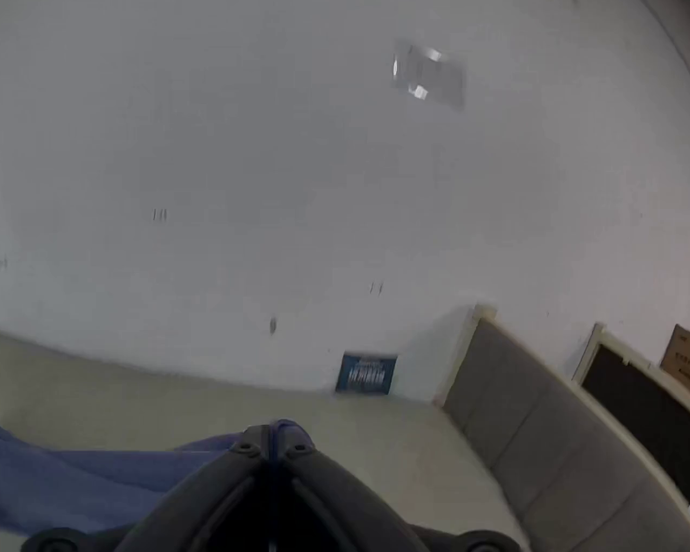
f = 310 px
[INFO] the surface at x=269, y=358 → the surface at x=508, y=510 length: 742mm
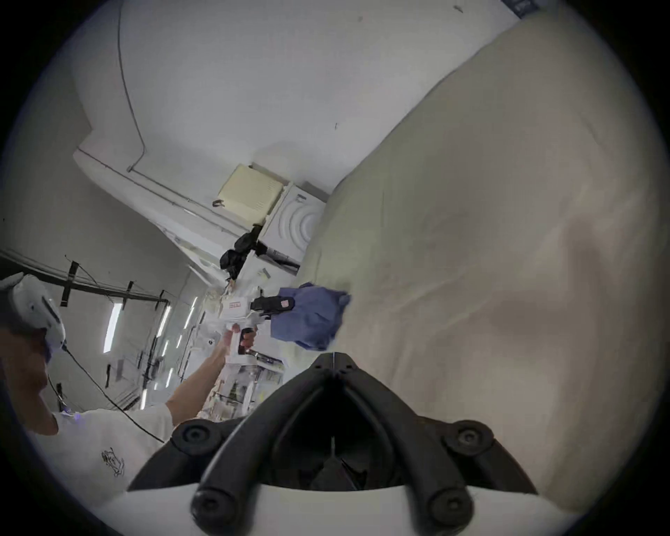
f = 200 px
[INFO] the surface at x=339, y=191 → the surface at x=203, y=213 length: 1677mm
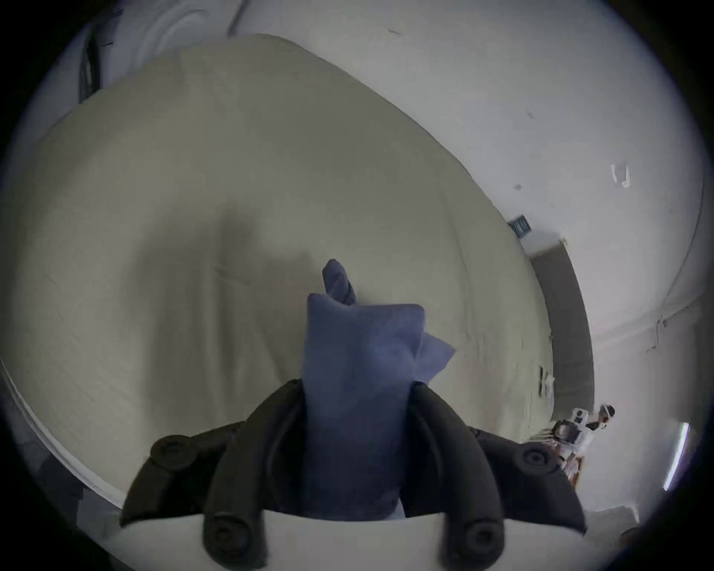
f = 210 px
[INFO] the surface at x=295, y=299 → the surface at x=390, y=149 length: 421mm
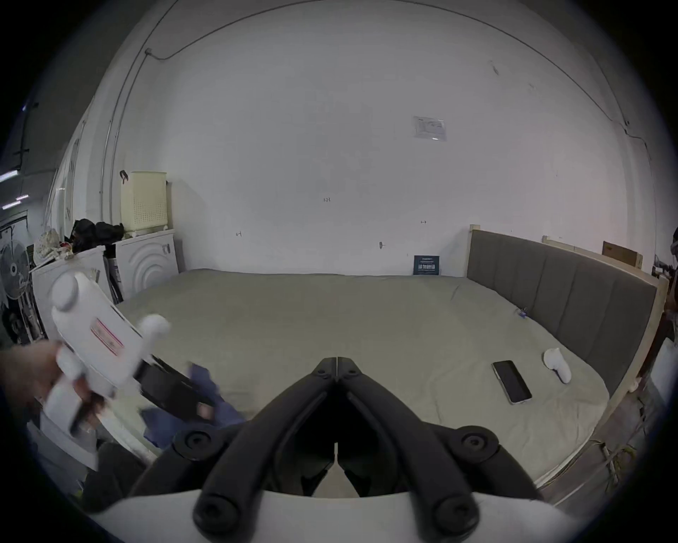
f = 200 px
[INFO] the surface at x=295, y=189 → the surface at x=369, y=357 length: 1074mm
